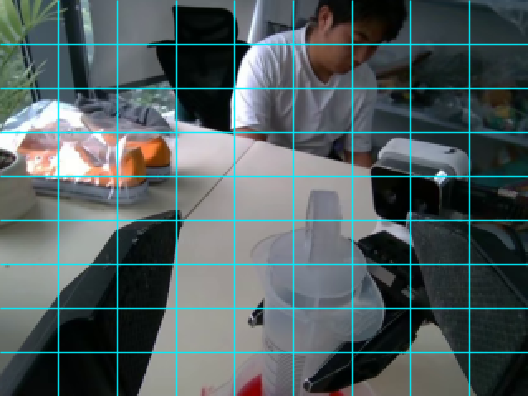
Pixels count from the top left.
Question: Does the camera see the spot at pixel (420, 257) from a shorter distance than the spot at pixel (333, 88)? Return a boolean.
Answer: true

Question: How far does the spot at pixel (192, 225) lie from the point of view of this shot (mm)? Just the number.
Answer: 463

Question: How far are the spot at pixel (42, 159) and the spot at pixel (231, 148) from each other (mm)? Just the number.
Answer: 353

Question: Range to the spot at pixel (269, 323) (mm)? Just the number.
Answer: 134

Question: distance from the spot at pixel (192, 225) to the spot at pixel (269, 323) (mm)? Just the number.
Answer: 345

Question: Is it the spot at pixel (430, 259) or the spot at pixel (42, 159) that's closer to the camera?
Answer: spot at pixel (430, 259)

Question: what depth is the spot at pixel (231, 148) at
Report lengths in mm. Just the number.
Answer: 713

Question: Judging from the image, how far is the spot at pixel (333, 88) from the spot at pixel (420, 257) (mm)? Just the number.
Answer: 954

